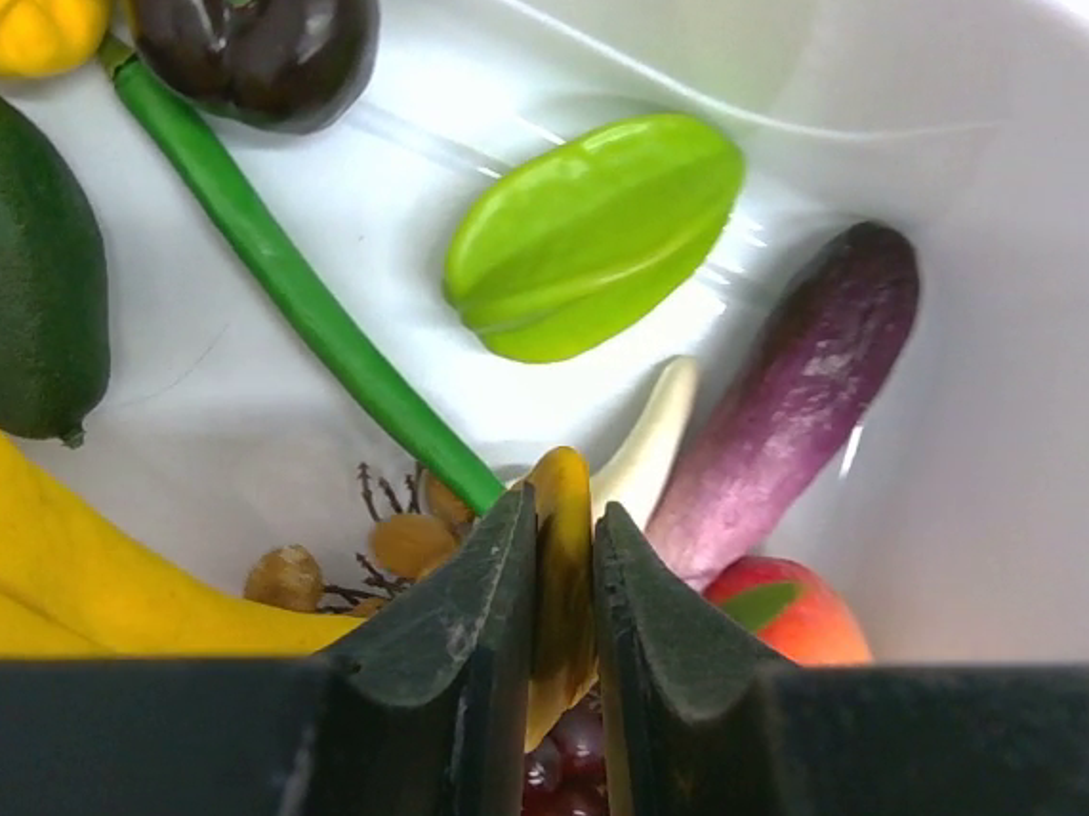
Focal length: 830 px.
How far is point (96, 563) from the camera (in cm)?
17.7
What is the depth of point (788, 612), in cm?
24.2
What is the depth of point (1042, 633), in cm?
22.0
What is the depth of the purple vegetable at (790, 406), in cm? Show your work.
Actual span ≈ 4.0 cm
Edge pixels: (739, 373), (845, 441)
Span in the image = √((845 − 739)² + (441 − 373)²) = 126 px
Depth = focal length × actual span / span in the image = 830 × 4.0 / 126 = 26.3 cm
